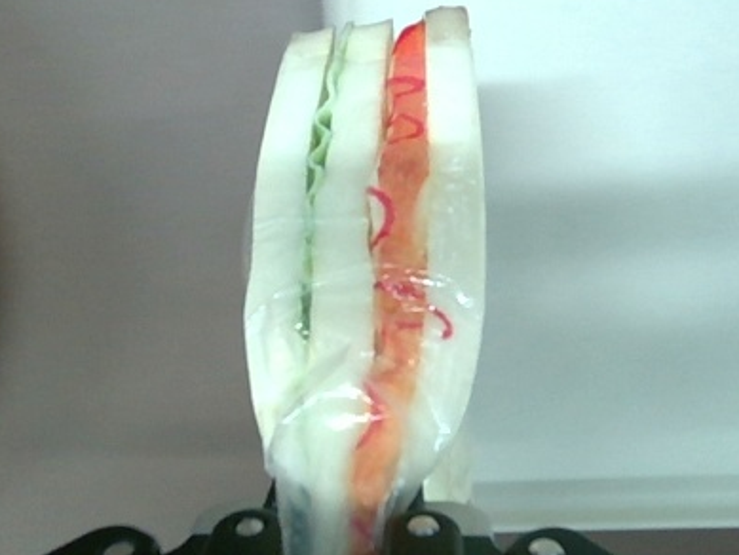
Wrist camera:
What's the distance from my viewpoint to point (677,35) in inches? 10.8
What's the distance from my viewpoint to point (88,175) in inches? 12.8
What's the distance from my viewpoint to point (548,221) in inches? 11.9
